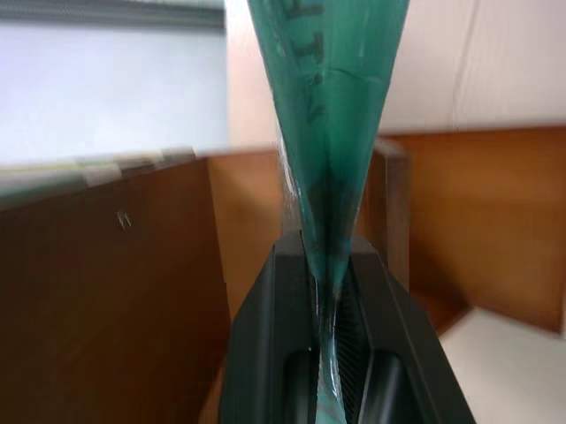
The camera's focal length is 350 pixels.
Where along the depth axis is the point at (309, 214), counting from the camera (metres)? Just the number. 0.07
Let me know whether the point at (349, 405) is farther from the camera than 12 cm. No.
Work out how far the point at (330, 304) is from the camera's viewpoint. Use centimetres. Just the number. 7
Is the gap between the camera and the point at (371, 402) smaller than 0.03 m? No.
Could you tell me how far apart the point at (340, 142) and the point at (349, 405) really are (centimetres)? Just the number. 5
